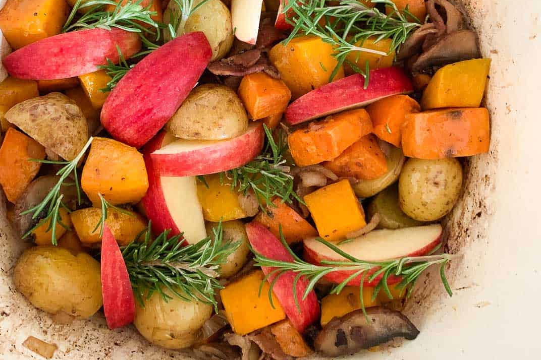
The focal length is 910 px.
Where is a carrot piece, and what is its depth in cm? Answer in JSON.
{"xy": [446, 133], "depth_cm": 43.3}
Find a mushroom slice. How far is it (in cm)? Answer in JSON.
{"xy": [363, 331], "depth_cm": 42.9}
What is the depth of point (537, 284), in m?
0.401
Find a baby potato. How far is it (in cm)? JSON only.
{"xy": [59, 281], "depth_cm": 42.7}
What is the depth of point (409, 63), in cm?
46.3
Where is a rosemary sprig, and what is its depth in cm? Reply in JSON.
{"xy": [355, 271], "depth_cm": 43.2}
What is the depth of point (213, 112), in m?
0.435
